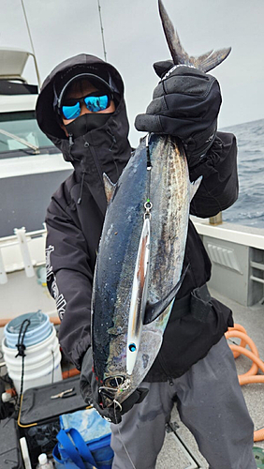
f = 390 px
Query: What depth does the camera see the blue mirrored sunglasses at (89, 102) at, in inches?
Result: around 42.1 in
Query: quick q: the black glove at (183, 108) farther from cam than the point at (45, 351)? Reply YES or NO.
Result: NO
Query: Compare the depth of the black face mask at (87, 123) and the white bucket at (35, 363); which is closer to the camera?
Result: the black face mask
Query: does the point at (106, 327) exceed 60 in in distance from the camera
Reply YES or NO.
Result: NO
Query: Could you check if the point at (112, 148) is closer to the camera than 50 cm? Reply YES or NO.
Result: NO
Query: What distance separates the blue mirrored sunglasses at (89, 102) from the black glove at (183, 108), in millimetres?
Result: around 326 mm
